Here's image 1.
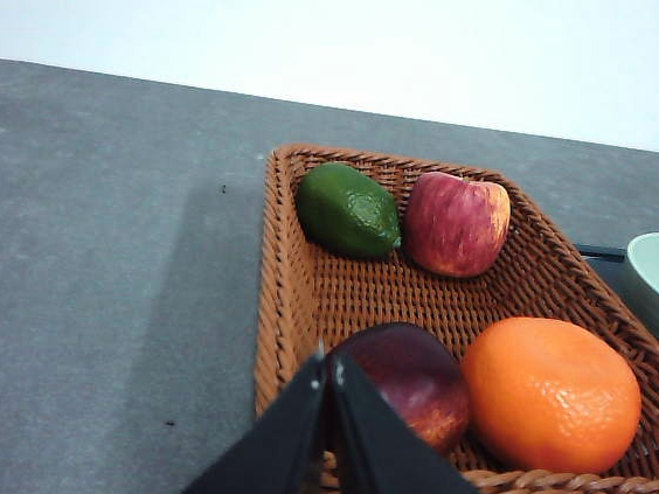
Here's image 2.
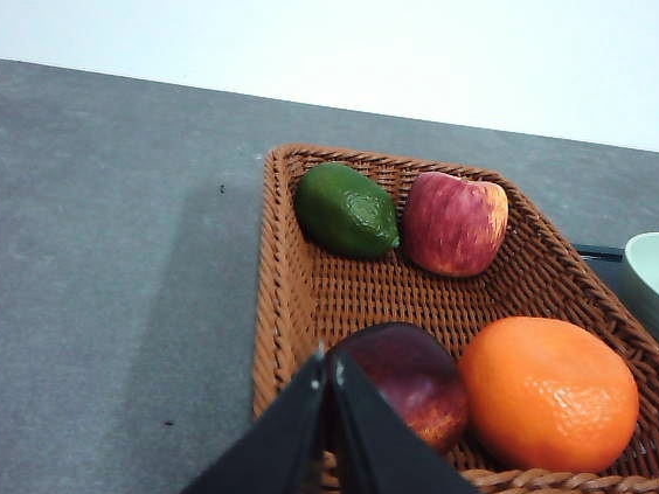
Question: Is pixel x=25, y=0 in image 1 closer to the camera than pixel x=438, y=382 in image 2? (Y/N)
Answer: N.

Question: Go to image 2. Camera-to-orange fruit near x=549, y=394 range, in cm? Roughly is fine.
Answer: ~22 cm.

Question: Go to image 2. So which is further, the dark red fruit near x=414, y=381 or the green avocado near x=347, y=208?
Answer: The green avocado.

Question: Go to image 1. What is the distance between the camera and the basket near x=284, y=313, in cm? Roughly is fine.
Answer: ~23 cm.

